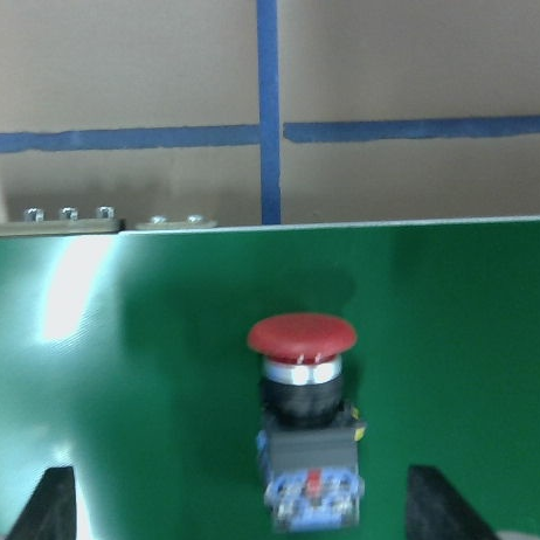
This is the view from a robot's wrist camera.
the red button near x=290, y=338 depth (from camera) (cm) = 20.7
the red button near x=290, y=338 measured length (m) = 0.042
